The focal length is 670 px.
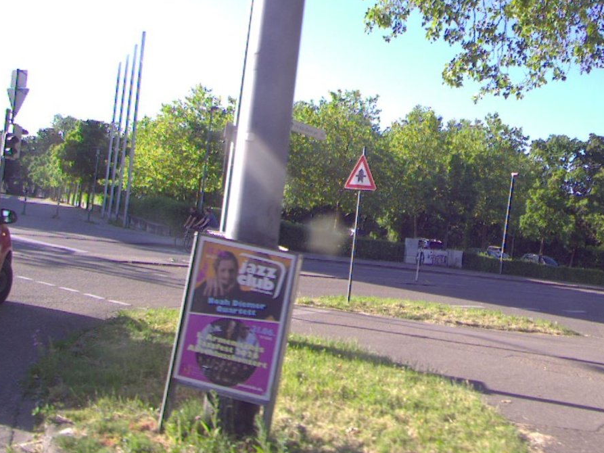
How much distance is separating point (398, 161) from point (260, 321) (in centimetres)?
5842

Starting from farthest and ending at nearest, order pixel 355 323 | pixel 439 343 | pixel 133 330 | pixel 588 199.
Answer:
pixel 588 199, pixel 355 323, pixel 439 343, pixel 133 330

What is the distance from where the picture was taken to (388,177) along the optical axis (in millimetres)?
55329

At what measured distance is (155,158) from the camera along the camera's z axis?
218 feet

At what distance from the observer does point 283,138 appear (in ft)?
13.3

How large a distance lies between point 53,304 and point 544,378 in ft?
23.3

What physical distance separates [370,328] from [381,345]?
1701mm

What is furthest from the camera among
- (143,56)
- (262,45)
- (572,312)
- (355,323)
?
(143,56)

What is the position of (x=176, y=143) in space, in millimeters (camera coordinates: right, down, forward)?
(-11691, -7616, 66786)

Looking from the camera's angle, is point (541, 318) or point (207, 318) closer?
point (207, 318)

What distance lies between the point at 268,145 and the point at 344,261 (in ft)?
96.5

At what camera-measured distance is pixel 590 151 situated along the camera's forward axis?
6947 cm

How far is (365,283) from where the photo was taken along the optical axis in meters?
22.9

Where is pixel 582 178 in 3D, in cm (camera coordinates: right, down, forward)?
(2959, -499, 6729)

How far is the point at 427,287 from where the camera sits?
2548 centimetres

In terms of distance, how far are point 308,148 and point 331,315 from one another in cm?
3868

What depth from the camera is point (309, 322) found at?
460 inches

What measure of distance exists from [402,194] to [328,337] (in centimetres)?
4461

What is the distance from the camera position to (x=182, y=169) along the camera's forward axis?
64.9m

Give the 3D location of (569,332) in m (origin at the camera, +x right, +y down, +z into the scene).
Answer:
(6.29, 2.39, 14.90)

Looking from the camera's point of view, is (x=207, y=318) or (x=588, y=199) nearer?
(x=207, y=318)

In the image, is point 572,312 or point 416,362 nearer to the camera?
point 416,362

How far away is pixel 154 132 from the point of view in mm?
67711
